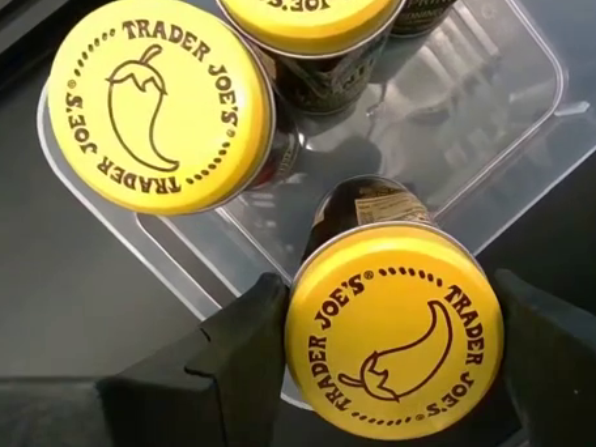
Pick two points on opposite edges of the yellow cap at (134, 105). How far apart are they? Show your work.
Real size ~ 4.3 cm
Edge pixels: (49, 105), (272, 105)
Apparent size = 272 - 49 = 223 px
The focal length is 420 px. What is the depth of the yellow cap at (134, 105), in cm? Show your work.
Distance = focal length * real size / apparent size = 420 * 4.3 / 223 = 8.1 cm
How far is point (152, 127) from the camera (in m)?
0.082
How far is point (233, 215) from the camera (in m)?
0.206
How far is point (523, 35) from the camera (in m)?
0.201
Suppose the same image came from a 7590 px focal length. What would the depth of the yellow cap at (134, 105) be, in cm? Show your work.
Distance = focal length * real size / apparent size = 7590 * 4.3 / 223 = 146.4 cm
